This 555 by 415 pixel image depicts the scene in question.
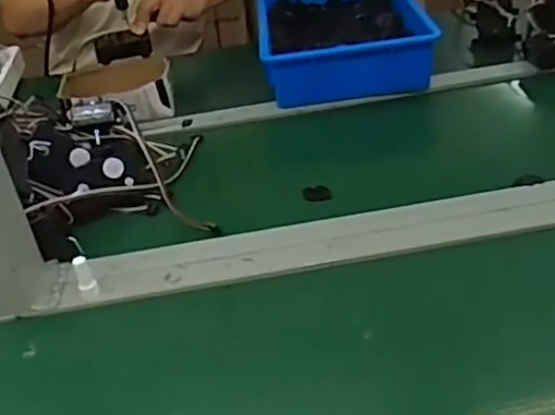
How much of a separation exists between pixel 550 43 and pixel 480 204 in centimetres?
45.0

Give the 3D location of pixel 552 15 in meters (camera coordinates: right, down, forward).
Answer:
(0.467, -0.326, 1.148)

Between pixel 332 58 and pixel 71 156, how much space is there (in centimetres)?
42.2

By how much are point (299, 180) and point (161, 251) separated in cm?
32.5

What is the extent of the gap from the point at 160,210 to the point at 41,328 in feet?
0.759

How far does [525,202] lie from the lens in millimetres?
775

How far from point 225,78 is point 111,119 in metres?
0.454

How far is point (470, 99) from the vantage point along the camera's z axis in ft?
3.778

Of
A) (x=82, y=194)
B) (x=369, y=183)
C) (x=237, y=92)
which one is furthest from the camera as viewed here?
(x=237, y=92)

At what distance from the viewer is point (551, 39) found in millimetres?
1059

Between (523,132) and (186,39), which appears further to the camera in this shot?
(186,39)

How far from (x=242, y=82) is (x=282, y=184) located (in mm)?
384

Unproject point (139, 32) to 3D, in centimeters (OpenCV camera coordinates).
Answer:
(-25.5, -32.3, 123.8)

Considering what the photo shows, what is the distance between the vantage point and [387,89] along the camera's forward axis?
3.557 feet

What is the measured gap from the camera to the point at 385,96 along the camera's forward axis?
3.586 feet

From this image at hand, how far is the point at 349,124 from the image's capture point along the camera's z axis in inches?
42.97

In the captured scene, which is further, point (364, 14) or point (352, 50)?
point (364, 14)

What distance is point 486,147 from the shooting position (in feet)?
3.970

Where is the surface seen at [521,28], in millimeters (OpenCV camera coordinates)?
(447, -328, 1237)

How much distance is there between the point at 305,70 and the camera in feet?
3.466

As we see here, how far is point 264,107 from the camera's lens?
108.4cm

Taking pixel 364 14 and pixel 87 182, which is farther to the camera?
pixel 364 14

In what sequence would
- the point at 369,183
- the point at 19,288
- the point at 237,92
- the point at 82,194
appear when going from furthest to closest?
the point at 237,92, the point at 369,183, the point at 82,194, the point at 19,288
